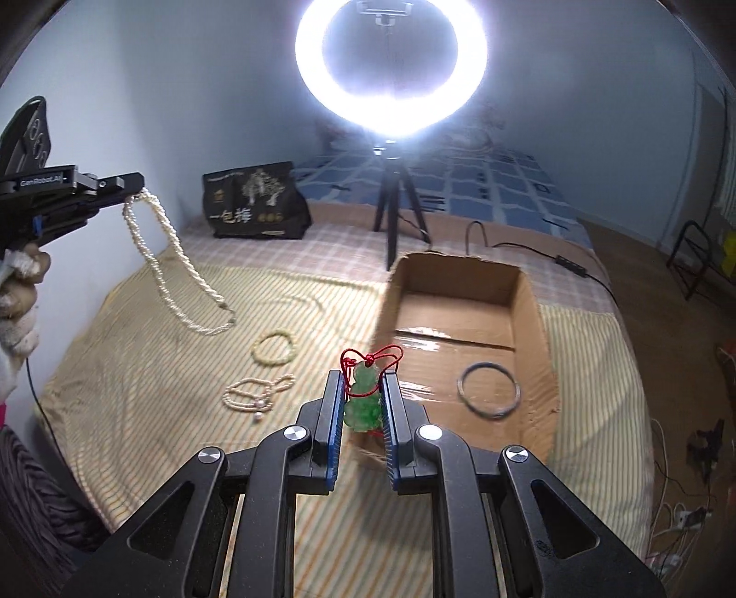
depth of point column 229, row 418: 274 millimeters
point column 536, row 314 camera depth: 275 millimeters
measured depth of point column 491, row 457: 66 millimeters
